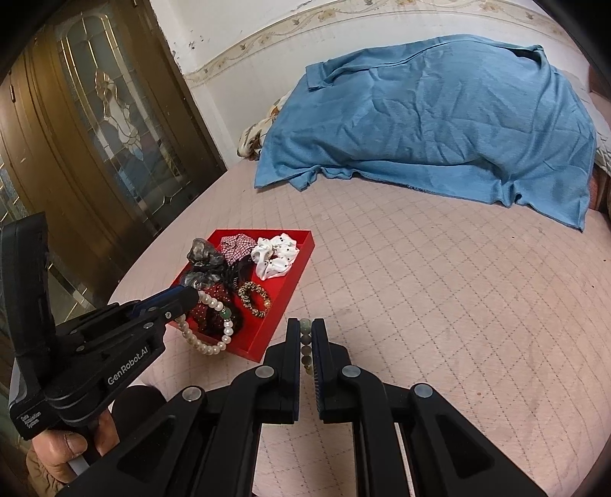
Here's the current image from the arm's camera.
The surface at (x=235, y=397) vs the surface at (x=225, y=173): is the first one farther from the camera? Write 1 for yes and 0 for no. 0
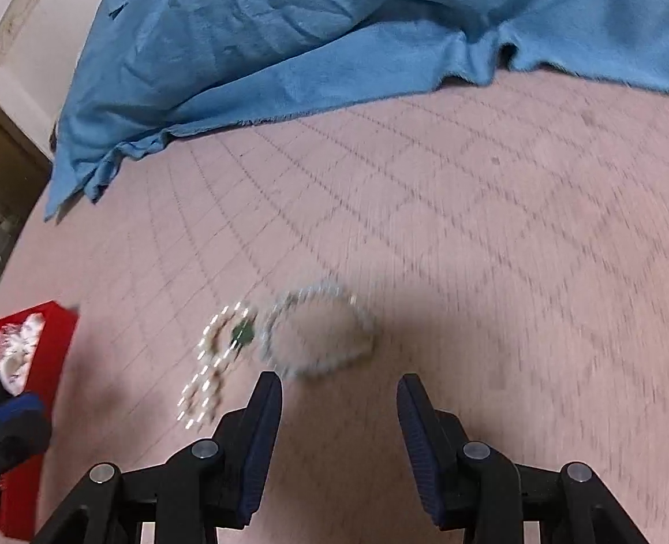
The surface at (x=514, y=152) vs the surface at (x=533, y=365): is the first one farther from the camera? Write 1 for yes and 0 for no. 1
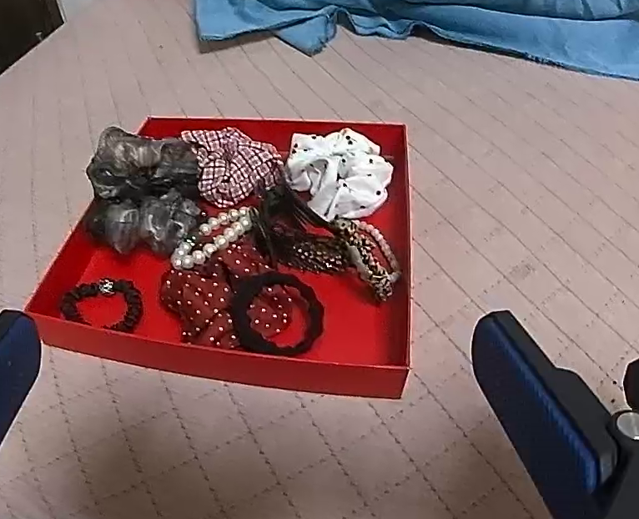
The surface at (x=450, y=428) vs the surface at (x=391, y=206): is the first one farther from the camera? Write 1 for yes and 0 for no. 0
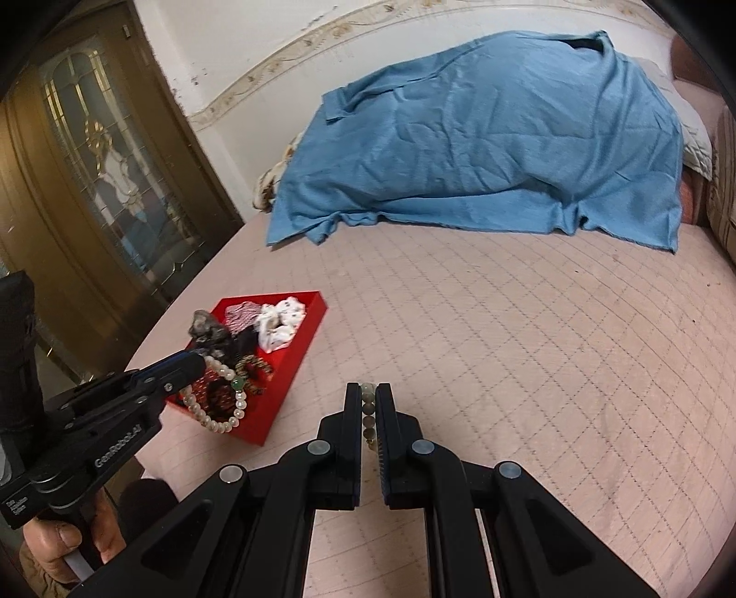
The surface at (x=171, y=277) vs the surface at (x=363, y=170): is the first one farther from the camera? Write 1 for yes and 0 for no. 1
